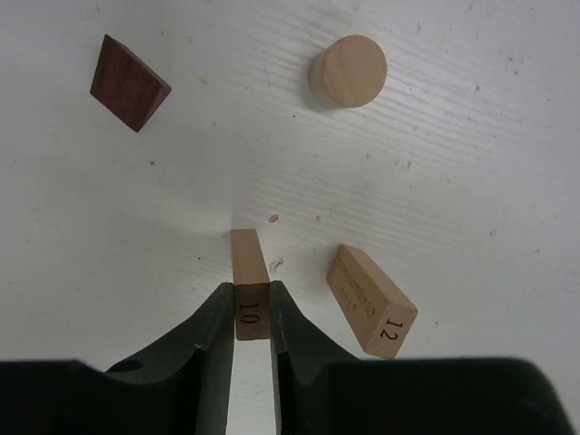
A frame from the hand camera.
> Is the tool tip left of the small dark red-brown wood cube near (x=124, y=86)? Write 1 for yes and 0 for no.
0
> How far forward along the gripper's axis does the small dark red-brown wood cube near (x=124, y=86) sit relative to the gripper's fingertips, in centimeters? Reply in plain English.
The gripper's remaining advance to be level with the small dark red-brown wood cube near (x=124, y=86) is 8.5 cm.
